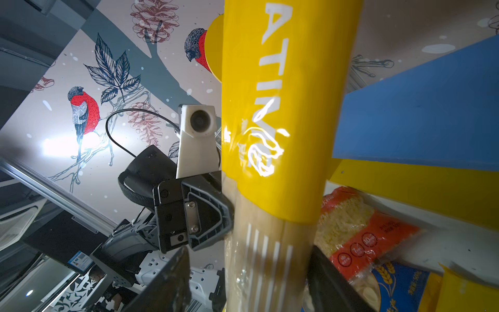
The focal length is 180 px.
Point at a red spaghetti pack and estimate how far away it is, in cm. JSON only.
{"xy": [357, 233], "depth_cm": 31.3}
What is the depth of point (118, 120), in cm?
64.9
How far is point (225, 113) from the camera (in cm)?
11.7
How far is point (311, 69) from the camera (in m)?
0.06
